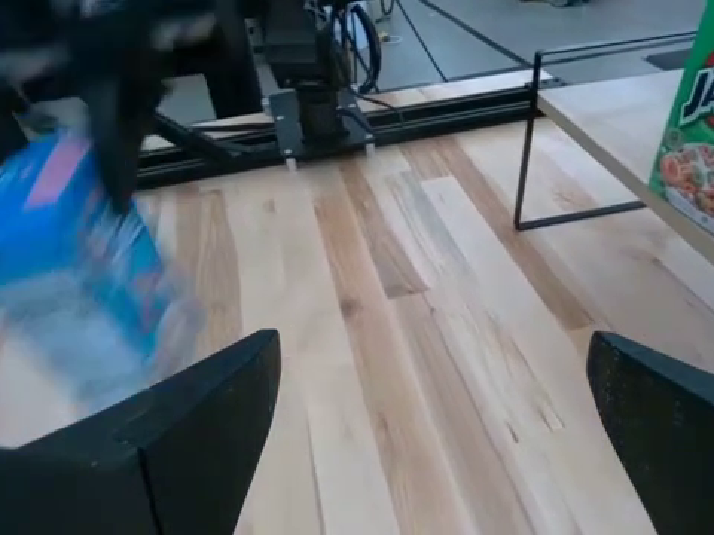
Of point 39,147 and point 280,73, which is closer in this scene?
point 39,147

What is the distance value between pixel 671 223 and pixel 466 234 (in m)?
0.25

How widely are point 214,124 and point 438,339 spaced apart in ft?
1.77

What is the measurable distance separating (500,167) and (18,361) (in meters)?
0.55

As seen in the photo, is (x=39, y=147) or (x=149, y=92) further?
(x=149, y=92)

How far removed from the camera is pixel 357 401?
36.9 cm

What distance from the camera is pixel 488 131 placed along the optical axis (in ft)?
2.21

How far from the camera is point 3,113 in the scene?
0.23 metres

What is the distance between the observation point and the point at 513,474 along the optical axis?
31.1 centimetres

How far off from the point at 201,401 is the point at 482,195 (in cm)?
52.7

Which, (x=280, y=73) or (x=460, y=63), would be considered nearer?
(x=280, y=73)

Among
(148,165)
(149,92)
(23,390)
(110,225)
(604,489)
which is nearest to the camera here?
(110,225)

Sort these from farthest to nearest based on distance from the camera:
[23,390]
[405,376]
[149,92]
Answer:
[23,390]
[405,376]
[149,92]

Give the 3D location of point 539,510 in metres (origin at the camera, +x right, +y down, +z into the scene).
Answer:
(0.115, 0.153, 0.292)

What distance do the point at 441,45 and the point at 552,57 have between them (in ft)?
11.44

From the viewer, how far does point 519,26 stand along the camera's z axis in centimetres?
370.6

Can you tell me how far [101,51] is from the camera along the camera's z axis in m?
0.21

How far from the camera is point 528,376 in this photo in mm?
367

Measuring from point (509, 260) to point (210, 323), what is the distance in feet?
0.96

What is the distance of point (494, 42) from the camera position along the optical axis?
3472 mm

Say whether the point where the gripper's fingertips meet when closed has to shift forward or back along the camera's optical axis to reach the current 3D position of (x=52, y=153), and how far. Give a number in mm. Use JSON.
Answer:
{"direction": "forward", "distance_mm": 104}

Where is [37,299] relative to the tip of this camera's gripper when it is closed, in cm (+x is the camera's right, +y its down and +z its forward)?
(-13.6, -0.8, 7.7)

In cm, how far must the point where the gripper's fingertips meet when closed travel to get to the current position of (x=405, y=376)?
28.2

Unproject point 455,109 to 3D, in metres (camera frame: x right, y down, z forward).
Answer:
(0.150, -0.238, 0.714)

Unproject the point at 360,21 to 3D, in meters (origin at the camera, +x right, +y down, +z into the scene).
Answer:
(0.013, -0.717, 1.403)

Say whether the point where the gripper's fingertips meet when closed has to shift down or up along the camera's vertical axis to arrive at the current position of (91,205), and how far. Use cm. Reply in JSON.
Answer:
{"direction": "up", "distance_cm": 4.5}

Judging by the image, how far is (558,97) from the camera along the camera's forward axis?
15.54 inches
